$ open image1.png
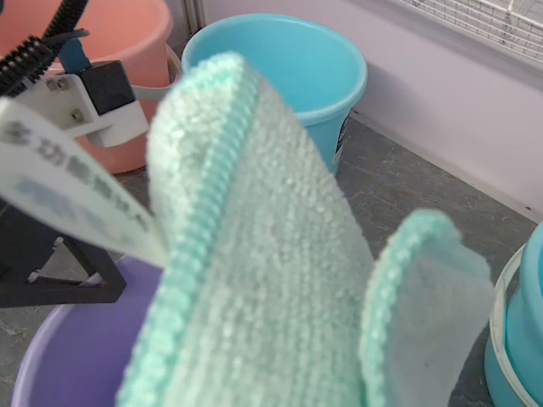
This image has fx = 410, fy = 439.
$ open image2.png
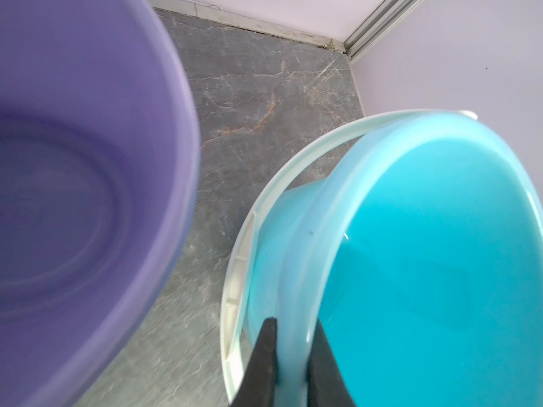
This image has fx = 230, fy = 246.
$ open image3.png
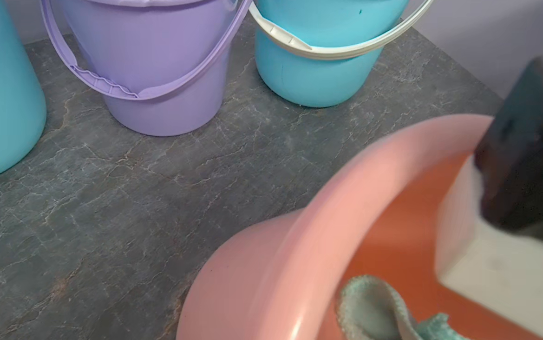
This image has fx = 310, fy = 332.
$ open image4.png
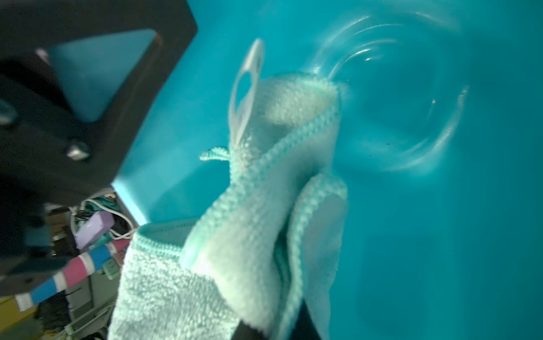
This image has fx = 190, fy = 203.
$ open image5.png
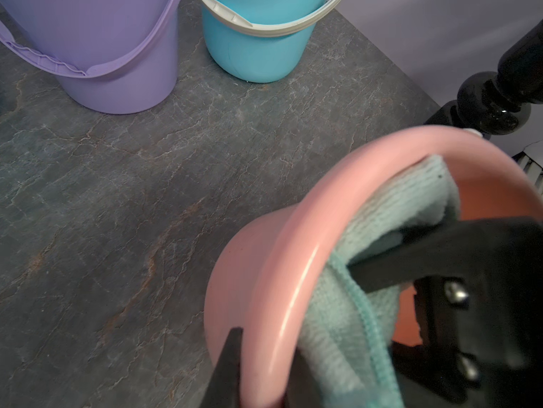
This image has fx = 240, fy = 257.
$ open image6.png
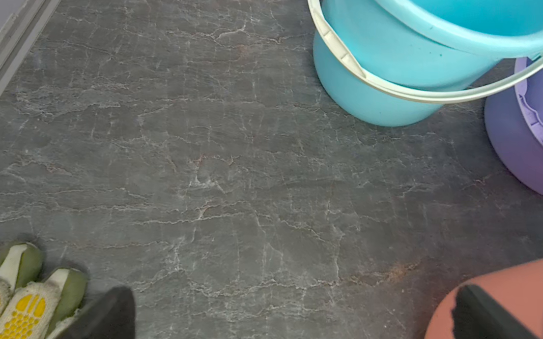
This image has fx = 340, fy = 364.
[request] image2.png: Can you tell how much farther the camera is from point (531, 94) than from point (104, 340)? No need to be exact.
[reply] 22 cm farther.
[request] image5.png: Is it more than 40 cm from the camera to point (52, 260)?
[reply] no
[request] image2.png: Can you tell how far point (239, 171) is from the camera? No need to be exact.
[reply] 31 cm from the camera.
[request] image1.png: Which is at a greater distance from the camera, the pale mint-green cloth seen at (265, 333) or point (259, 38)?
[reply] Point (259, 38), it's more distant.
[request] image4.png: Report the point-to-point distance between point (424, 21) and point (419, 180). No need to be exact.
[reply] I get 13 cm.
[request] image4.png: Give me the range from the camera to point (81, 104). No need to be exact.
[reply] Looks like 7 cm.
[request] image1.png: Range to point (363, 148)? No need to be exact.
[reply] About 69 cm from the camera.
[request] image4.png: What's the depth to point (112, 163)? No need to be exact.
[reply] 9 cm or so.
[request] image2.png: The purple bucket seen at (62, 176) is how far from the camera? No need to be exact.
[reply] 22 cm.
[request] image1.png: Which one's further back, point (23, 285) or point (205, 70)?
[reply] Probably point (23, 285).
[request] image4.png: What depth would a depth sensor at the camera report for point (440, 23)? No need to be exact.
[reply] Approximately 16 cm.
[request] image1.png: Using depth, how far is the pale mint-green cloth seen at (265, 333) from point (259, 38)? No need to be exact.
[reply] Straight line: 54 cm.
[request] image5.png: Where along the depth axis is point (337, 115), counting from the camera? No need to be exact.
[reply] The depth is 43 cm.
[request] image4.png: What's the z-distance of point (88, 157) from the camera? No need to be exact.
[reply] Roughly 8 cm from the viewpoint.
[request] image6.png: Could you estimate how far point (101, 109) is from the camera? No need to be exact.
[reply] About 35 cm from the camera.
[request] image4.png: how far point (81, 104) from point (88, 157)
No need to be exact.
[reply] Around 2 cm, point to point.
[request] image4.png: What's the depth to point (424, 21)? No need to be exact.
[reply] Around 16 cm.
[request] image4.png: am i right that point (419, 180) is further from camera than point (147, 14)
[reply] yes
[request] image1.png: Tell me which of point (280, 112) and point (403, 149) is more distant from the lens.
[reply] I think point (403, 149).
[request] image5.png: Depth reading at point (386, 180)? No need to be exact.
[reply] Somewhere near 9 cm.
